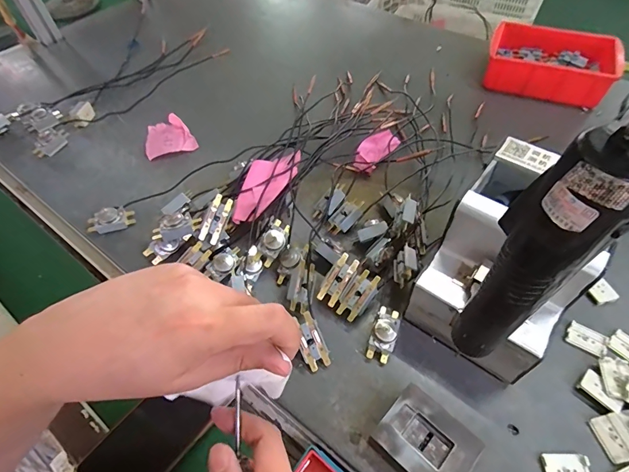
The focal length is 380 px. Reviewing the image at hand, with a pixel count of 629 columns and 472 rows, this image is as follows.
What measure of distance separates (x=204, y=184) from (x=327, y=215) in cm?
18.2

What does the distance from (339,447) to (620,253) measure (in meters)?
0.414

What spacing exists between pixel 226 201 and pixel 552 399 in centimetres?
41.6

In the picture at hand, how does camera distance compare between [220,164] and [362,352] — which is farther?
[220,164]

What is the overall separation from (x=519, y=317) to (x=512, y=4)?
7.426 ft

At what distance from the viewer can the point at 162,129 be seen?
63.7 cm

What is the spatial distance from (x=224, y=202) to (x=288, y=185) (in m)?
0.085

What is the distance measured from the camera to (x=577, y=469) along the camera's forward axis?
34.1cm

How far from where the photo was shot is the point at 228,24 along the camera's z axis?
33.13 inches

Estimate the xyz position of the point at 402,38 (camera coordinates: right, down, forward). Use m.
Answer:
(0.188, -0.419, 0.812)

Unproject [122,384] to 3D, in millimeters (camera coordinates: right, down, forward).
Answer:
(-98, 76, 194)

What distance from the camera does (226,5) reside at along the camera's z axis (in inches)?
34.70

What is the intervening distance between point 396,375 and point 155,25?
83.3 centimetres

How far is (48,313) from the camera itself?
213 millimetres

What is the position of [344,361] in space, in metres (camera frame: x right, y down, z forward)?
(0.033, 0.136, 0.411)

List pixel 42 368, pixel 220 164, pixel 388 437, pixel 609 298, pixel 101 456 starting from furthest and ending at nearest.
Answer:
pixel 220 164 > pixel 609 298 > pixel 101 456 > pixel 388 437 > pixel 42 368

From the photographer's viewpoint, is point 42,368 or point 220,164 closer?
point 42,368

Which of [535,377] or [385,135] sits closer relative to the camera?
[535,377]

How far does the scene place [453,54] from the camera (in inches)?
30.02

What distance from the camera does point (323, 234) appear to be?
1.683 feet

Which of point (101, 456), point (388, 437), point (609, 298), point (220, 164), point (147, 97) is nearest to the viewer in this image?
point (388, 437)

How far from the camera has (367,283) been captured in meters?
0.437

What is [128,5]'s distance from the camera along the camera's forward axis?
2.960 feet
